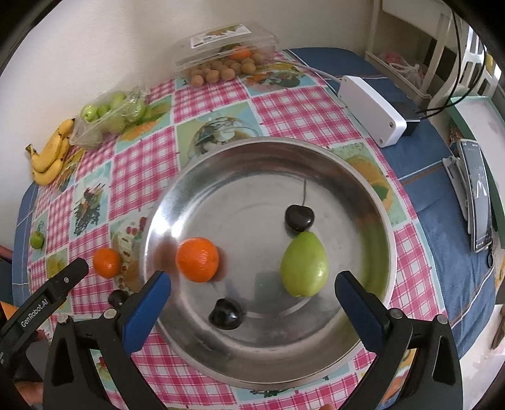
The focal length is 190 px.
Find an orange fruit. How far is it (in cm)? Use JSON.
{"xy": [197, 259], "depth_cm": 15.2}
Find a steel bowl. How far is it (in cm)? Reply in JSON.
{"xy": [315, 151], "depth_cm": 17.6}
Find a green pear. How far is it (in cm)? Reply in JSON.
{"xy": [304, 264], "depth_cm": 14.1}
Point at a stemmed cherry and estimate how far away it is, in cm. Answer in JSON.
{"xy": [299, 218], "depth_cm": 16.8}
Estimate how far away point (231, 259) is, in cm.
18.4
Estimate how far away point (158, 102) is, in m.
0.304
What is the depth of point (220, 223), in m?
0.197
